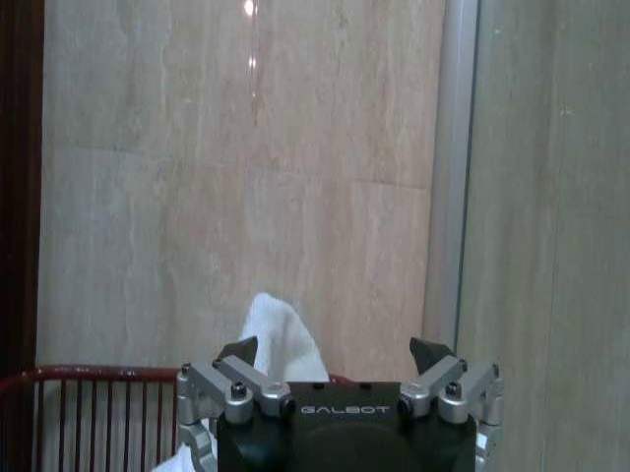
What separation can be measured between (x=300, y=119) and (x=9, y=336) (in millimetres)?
398

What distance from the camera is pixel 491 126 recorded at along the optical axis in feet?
1.505

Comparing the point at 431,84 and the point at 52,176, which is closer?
the point at 52,176

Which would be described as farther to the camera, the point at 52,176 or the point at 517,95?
the point at 517,95

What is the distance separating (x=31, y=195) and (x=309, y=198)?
0.329 metres

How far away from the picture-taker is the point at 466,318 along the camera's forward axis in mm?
458

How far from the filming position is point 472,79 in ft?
1.384

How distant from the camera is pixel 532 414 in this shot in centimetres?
46.7

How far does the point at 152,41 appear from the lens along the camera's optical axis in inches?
16.07

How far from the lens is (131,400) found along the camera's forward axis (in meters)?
0.405

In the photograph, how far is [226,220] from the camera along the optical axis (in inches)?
16.74

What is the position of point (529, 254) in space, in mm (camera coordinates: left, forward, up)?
(-308, 471, -16)

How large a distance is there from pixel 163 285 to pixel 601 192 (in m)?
0.640

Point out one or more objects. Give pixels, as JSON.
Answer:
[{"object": "towel", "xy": [280, 337]}]

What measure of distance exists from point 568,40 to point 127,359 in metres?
0.706

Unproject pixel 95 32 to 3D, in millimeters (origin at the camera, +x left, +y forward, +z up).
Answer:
(278, 397, 193)

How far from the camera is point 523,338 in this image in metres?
0.469
